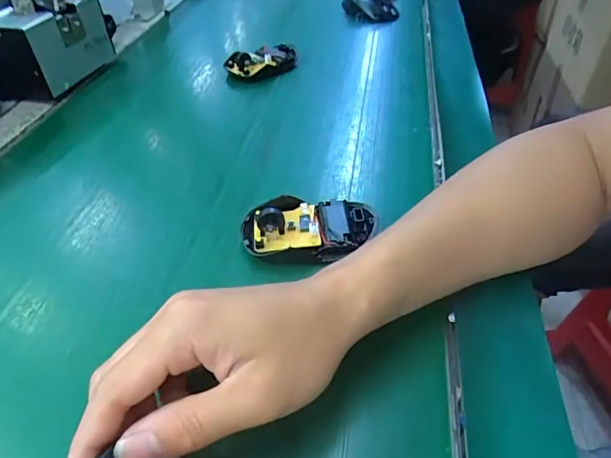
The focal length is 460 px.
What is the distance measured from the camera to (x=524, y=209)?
0.279 meters

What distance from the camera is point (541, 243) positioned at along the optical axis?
288 millimetres

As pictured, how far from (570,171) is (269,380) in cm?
22.4

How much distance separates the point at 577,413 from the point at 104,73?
1111 mm

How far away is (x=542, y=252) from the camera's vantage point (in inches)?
11.39

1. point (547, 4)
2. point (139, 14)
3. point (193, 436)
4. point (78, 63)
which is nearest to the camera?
point (193, 436)

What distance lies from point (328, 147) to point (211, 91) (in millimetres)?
201

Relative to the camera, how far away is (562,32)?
1180mm

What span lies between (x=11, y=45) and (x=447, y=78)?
45.4 cm

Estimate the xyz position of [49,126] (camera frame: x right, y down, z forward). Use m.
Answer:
(-0.269, -0.108, 0.484)

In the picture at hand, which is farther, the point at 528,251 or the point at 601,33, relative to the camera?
the point at 601,33

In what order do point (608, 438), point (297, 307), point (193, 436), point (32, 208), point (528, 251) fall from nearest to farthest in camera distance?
point (193, 436), point (297, 307), point (528, 251), point (32, 208), point (608, 438)

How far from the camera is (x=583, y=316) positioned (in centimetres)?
100.1

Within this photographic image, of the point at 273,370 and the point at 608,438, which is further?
the point at 608,438

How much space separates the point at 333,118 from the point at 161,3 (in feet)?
1.467

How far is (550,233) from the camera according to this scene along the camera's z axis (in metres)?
0.287

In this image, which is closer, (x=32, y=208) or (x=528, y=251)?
(x=528, y=251)

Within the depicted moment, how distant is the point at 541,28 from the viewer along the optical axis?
164.5 centimetres

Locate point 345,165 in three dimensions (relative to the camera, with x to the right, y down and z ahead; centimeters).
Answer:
(3.5, -5.6, 40.3)

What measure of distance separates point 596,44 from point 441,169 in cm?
90.5

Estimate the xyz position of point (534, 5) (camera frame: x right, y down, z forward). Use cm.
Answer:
(79.3, -77.5, 159.4)

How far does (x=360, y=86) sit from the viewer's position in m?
0.513

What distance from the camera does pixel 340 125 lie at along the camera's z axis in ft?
1.481
